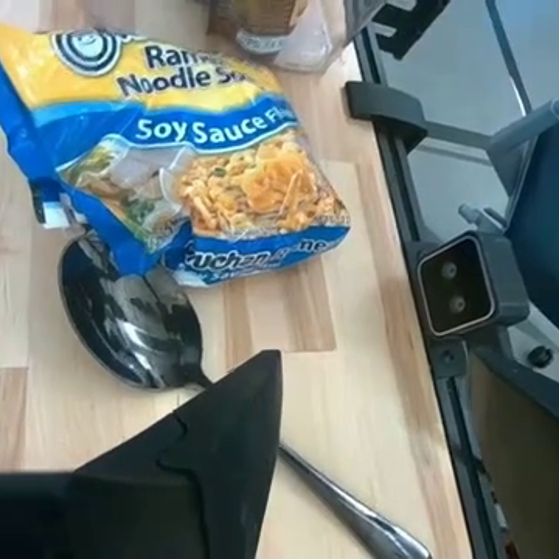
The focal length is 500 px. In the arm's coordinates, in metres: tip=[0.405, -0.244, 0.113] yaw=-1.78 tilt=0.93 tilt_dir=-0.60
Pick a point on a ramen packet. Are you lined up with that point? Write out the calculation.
Ramen packet: at (156, 138)
Where the gripper would land, going straight down: (227, 455)
Gap right in the picture ≈ -0.053 m
Gap up in the picture ≈ 0.106 m
Picture right, in the arm's axes = (cos(yaw), sin(yaw)) = (cos(-1.78), sin(-1.78)) = (-0.208, -0.978)
Picture up, in the arm's axes = (-sin(yaw), cos(yaw)) = (0.978, -0.208)
Move = gap right × picture right + gap up × picture up = -0.053 × (-0.208, -0.978) + 0.106 × (0.978, -0.208) = (0.115, 0.030) m
Target = tip + move = (0.405, -0.244) + (0.115, 0.030) = (0.520, -0.214) m
Distance to move = √(0.115² + 0.030²) = 0.119 m
Lined up (within 0.02 m)? 0.119 ≥ 0.02, so no
